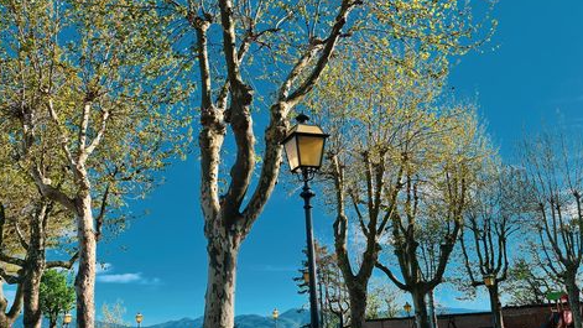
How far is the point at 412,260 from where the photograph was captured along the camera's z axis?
22325 millimetres

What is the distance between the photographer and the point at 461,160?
71.3 ft

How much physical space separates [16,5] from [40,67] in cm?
187

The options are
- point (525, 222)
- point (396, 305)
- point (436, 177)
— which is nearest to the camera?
point (436, 177)

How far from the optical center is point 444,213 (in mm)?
22906

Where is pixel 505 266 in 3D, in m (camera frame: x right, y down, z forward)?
(9.64, 4.63, 25.44)

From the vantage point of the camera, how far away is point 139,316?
4394 centimetres

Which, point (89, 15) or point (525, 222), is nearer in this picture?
point (89, 15)

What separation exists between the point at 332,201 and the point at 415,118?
14.9 feet

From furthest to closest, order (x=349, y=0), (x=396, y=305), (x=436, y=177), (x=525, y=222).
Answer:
(x=396, y=305) > (x=525, y=222) > (x=436, y=177) > (x=349, y=0)

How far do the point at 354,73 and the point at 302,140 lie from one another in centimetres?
1144

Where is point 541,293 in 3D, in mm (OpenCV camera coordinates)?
(19621, 10218, 44375)

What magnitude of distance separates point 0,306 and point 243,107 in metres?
16.8

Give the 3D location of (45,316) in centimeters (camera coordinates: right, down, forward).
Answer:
(-1886, 1166, 4194)

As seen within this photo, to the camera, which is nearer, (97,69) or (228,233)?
(228,233)

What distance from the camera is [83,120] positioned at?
15393 mm

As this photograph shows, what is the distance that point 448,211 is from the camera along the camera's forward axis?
22.3 metres

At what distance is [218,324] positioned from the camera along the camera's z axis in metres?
7.12

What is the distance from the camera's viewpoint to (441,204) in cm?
2269

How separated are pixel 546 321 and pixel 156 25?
32.7 m

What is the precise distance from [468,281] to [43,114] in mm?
31758

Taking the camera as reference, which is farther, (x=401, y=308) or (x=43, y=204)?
(x=401, y=308)

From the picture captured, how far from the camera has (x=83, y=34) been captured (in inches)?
633
